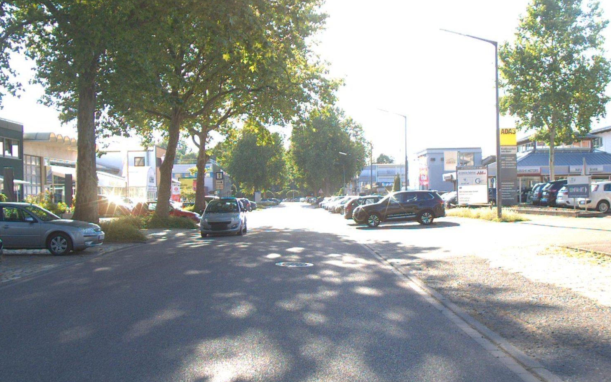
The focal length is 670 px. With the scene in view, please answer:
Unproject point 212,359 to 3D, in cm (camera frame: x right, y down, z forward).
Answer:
(-91, 157, 651)

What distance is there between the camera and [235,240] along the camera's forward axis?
23197 mm

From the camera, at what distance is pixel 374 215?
33289mm

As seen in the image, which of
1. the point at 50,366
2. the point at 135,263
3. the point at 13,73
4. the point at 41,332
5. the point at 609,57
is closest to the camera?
the point at 50,366

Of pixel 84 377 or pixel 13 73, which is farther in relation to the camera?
pixel 13 73

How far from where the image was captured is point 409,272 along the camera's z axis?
1360 centimetres

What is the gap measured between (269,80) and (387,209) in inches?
342

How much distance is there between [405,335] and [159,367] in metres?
2.90

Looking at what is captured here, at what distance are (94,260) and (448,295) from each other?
1062 cm

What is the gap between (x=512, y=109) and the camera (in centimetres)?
4363

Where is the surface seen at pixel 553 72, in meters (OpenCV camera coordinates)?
(15.96, -7.29, 42.59)

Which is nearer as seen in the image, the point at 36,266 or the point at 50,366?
the point at 50,366

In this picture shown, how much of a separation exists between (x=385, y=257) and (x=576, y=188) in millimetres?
19192

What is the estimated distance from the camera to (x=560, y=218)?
28.3m

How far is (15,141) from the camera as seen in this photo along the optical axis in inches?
1889

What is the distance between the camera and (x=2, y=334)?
26.8ft

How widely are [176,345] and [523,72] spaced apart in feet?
134

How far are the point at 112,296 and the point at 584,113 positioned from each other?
3872 cm

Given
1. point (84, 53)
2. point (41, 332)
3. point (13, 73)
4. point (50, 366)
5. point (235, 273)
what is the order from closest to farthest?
point (50, 366) < point (41, 332) < point (235, 273) < point (84, 53) < point (13, 73)

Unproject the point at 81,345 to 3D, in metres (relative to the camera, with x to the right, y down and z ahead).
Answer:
(-2.43, 1.60, 7.26)

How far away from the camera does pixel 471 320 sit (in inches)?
335

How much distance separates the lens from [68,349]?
23.4 feet
